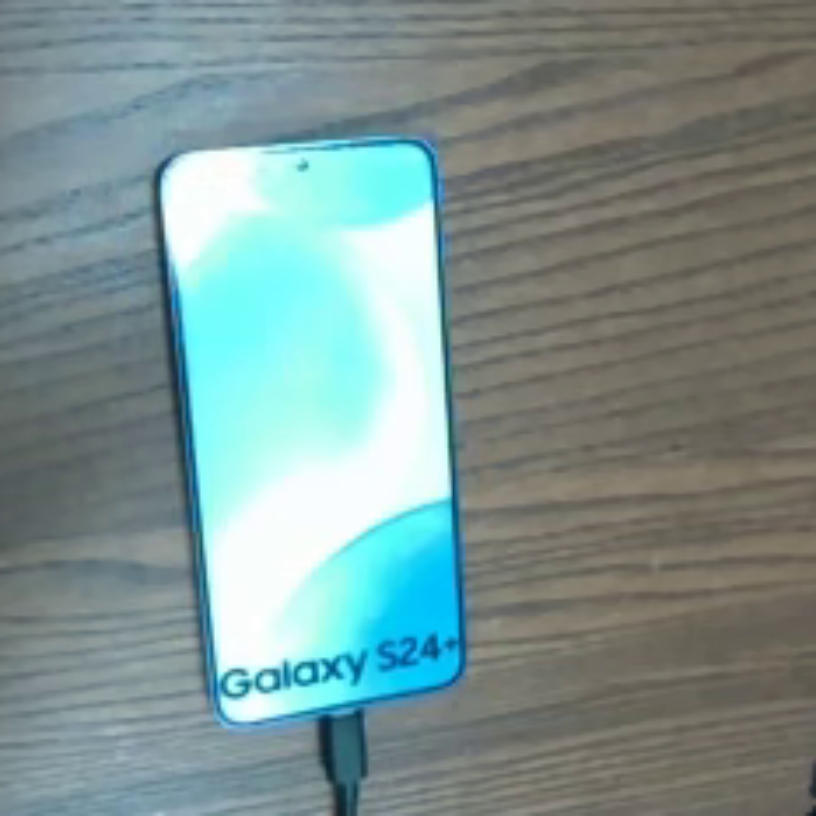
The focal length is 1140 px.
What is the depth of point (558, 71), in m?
0.322
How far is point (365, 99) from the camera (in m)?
0.309
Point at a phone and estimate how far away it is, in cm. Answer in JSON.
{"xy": [295, 222], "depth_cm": 30.0}
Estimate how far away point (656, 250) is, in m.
0.338
